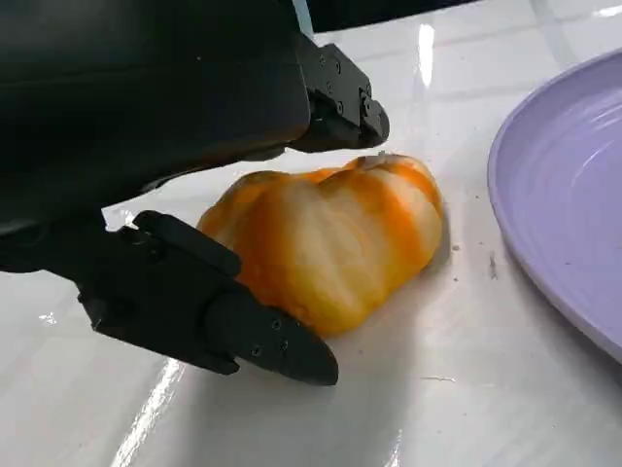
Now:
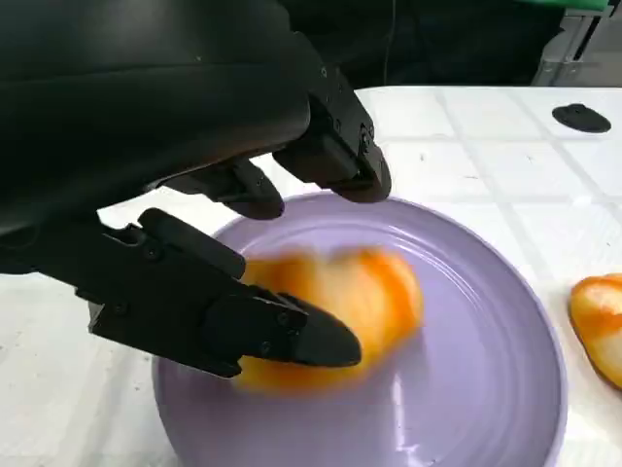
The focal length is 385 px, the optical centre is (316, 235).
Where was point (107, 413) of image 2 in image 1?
[424, 320]
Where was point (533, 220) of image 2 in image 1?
out of view
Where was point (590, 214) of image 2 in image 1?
out of view
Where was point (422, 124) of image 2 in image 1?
out of view
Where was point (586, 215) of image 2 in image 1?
out of view
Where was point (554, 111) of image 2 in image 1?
out of view
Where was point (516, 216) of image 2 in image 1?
out of view
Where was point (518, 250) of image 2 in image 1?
out of view
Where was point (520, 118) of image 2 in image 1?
out of view
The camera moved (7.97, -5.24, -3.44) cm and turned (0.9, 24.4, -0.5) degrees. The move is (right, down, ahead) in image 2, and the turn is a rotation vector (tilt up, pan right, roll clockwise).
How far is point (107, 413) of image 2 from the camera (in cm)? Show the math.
Match in image 1: (424, 320)
Lens distortion: small
Corrected for the turn = (424, 320) rotated by (-0.9, -24.4, 0.5) degrees = (256, 324)
Parallax in x = 256 − 107 = 149 px
Pixels from centre = 256 − 316 = -60 px
Depth = (focal length × move right − pixels from centre × move ahead) ÷ parallax = (385 × 7.97 − (-60) × (-3.44)) ÷ 149 = (3068.45 − 206.4) ÷ 149 = 2862.05 ÷ 149 = 19.2 cm
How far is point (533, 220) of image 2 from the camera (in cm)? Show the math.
Match in image 1: out of view, so can't triangulate
Depth by eye ≈ 29.1 cm
